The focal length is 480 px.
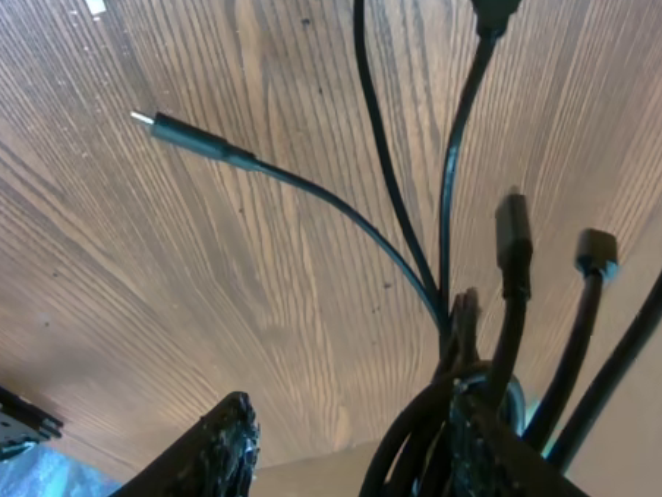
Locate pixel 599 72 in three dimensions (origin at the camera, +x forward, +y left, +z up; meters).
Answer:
(0.344, -0.202, 0.132)

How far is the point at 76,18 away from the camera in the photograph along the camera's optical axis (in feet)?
0.864

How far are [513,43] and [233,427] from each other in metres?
0.320

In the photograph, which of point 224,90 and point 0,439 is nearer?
point 224,90

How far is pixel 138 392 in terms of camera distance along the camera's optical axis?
24.30 inches

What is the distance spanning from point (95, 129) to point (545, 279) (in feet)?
1.641

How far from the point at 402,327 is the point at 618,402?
0.344 m

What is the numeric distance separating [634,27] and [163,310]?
0.470 meters

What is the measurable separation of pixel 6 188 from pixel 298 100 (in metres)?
0.213

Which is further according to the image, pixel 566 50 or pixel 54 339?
pixel 54 339

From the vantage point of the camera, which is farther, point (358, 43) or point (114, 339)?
point (114, 339)

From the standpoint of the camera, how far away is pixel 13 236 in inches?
14.89

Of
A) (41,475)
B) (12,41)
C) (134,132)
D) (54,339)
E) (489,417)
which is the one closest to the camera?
(489,417)

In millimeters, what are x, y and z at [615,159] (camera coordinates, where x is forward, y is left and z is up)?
(421, -262, 82)

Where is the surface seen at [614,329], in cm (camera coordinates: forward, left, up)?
(62.6, -38.8, -11.0)

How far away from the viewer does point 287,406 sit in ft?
2.437

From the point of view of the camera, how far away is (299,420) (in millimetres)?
792

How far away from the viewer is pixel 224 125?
1.083 feet

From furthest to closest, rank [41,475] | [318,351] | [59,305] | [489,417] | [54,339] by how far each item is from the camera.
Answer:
[41,475] → [318,351] → [54,339] → [59,305] → [489,417]

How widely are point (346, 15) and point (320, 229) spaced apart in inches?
7.55

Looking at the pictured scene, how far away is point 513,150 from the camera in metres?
0.391

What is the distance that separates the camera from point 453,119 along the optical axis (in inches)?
14.02

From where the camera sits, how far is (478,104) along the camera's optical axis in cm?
35.1
